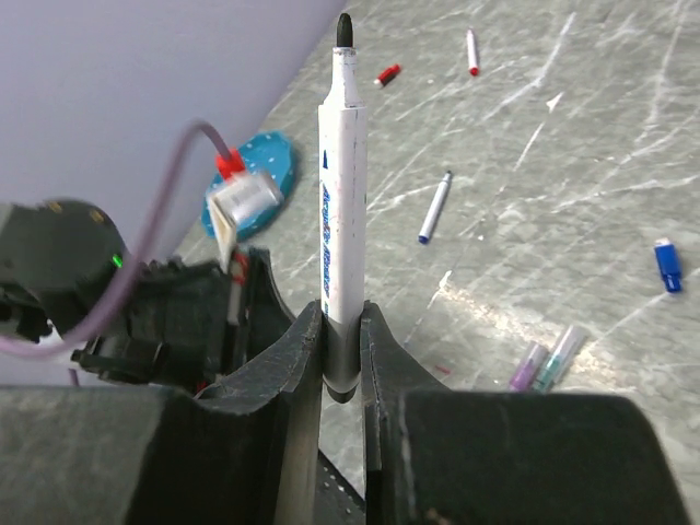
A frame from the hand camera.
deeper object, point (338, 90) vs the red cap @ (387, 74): The red cap @ (387, 74).
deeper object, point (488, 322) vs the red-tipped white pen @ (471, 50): The red-tipped white pen @ (471, 50).
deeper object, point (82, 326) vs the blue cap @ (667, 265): The blue cap @ (667, 265).
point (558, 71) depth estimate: 44.7 centimetres.
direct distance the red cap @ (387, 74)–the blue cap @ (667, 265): 43.6 centimetres.
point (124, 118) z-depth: 66.1 centimetres.
